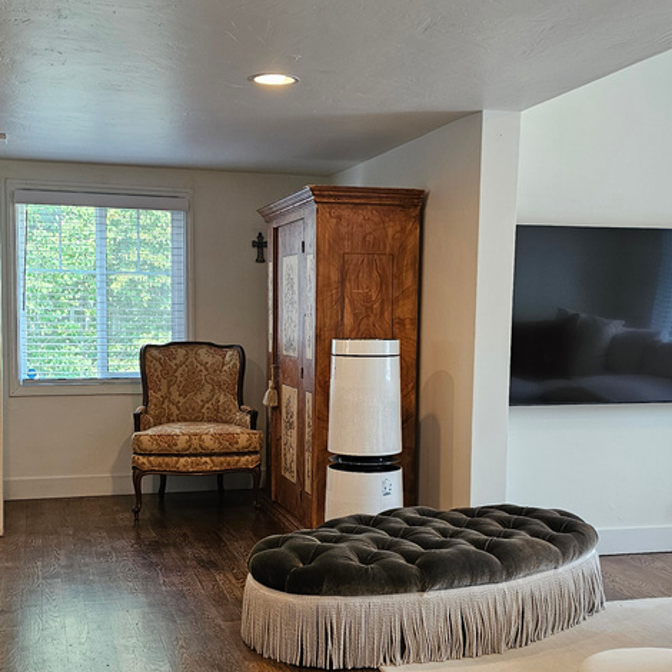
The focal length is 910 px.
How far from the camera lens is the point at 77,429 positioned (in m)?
6.35

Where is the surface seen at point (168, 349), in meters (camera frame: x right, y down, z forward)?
(-1.17, 0.10, 6.29)

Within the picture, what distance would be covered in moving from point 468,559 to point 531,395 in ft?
5.36

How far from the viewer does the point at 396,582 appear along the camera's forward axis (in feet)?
10.7

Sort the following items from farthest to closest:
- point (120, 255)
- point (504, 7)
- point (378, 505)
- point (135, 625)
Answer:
1. point (120, 255)
2. point (378, 505)
3. point (135, 625)
4. point (504, 7)

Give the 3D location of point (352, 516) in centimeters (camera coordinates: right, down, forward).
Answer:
(7, 79, 398)

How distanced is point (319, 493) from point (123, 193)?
2718 mm

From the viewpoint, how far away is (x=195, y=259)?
262 inches

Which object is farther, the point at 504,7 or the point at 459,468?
the point at 459,468

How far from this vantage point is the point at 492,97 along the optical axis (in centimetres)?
412

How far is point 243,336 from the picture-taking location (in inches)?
268

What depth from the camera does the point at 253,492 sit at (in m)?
6.35

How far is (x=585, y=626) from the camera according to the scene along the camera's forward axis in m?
3.78

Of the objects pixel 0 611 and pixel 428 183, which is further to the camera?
pixel 428 183

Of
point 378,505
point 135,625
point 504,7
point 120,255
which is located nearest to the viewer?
point 504,7

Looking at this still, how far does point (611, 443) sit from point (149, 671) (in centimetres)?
291

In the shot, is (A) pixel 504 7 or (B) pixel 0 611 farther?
(B) pixel 0 611

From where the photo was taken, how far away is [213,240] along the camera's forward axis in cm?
668

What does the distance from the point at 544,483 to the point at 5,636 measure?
9.35ft

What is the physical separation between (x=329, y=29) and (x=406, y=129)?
1.85 m

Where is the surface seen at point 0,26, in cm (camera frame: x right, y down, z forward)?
(-111, -103, 302)

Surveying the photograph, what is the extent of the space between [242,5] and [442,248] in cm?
221

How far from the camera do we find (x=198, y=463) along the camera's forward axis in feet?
18.5
